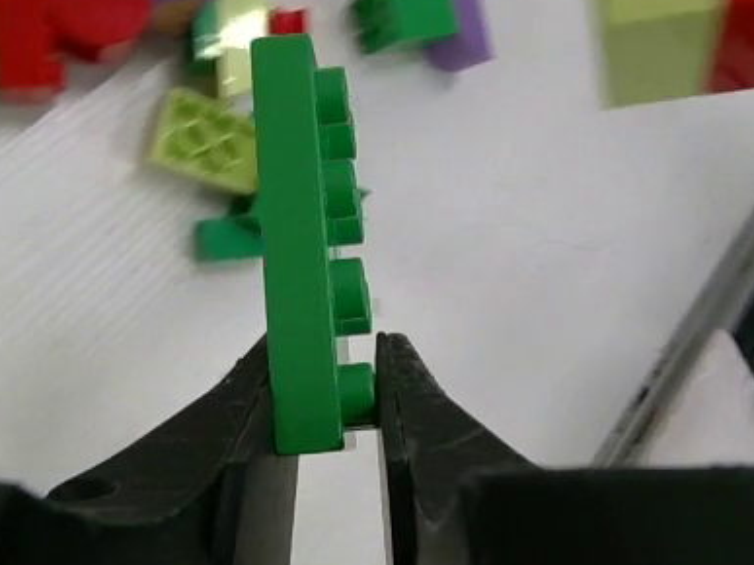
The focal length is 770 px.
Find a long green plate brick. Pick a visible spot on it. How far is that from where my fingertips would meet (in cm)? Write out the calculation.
Where the fingertips would meet: at (336, 345), depth ≈ 14.9 cm
Long green plate brick: at (306, 232), depth ≈ 11.0 cm
Ahead = object depth - fingertip depth = 11.0 - 14.9 = -3.9 cm
Right of the fingertips ≈ -0.3 cm
Down from the fingertips ≈ -2.0 cm
Total distance = √(ahead² + right² + down²) = √((-3.9)² + (-0.3)² + (-2.0)²) = 4.4 cm
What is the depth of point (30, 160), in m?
0.31
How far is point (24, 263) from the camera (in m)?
0.30
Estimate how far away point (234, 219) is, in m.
0.34
